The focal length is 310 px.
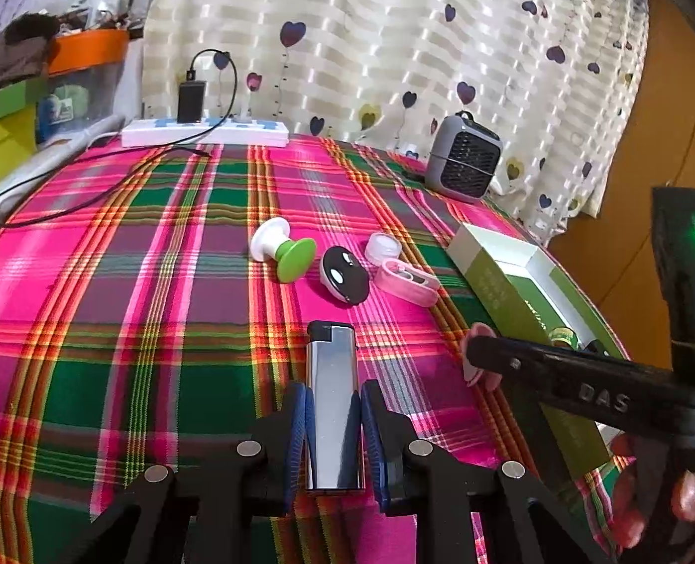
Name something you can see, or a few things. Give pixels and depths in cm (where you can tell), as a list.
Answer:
- green-and-white spool (282, 248): 18.3 cm
- pink clip (493, 381)
- silver lighter (334, 410): 11.0 cm
- grey heater (463, 159): 42.2 cm
- power strip (204, 134): 36.9 cm
- clear cap (381, 246)

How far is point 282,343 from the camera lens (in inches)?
6.33

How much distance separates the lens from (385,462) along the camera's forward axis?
0.071 metres

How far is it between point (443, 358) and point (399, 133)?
25.57 inches

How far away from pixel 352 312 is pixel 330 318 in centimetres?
1.7

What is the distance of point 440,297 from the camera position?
0.789 feet

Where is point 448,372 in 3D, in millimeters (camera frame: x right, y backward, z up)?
(64, -181, -56)

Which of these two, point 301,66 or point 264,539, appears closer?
point 264,539

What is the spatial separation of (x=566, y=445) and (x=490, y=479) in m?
0.153

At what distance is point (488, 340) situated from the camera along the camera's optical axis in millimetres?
156

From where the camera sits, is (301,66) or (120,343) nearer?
(120,343)

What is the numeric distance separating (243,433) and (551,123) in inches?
39.95

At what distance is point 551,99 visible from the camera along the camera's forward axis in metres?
0.628

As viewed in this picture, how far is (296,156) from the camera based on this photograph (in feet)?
1.326

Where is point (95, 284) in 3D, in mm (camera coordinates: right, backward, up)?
(-159, -147, 3)

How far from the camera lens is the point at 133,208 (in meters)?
0.216

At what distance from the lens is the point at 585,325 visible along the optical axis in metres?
0.264

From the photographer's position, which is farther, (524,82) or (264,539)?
(524,82)
